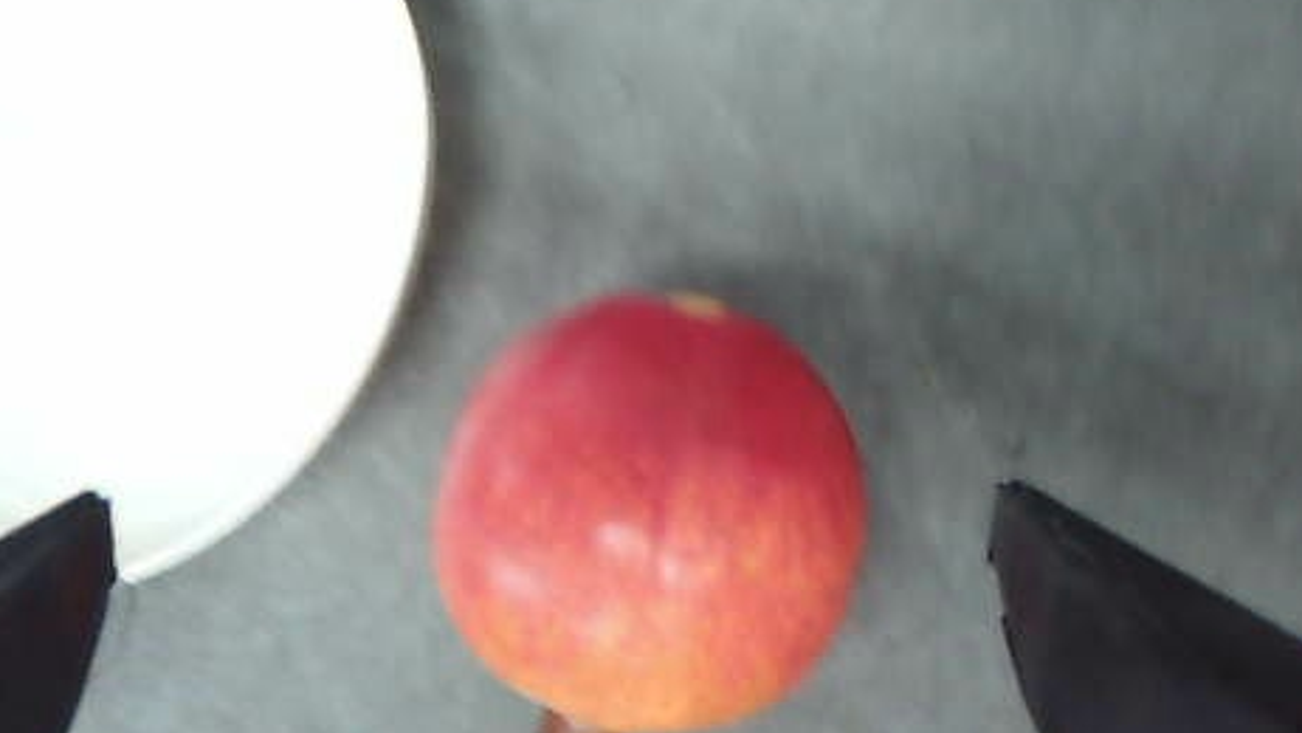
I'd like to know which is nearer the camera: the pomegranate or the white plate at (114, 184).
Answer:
The pomegranate
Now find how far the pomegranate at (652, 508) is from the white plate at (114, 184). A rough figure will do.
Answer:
21 centimetres
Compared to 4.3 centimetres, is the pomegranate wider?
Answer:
Yes
